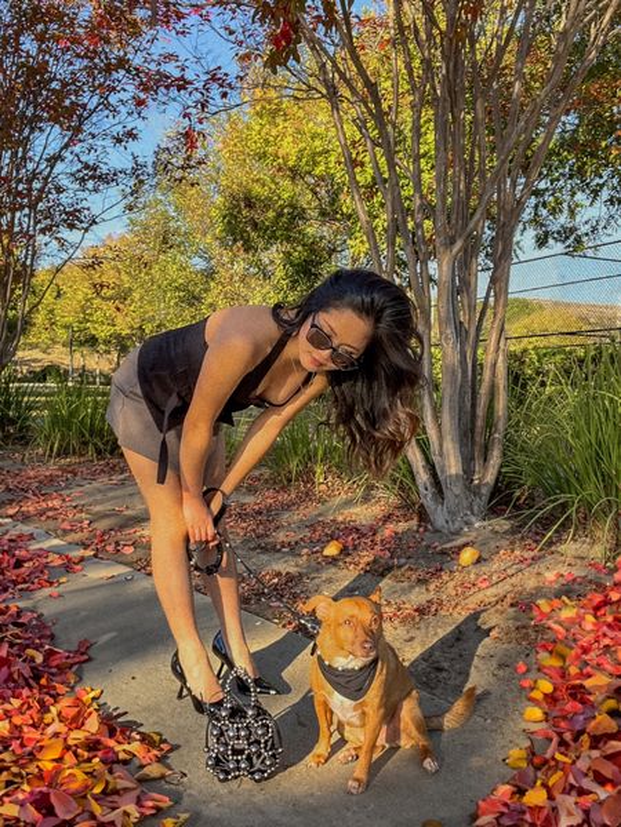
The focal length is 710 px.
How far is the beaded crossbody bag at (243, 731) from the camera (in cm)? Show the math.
Endpoints: (233, 666), (233, 780)
Physical size ~ 35.5 cm
Size in pixels = 780 - 666 = 114 px
Depth = focal length * physical size / size in pixels = 710 * 35.5 / 114 = 221.1 cm
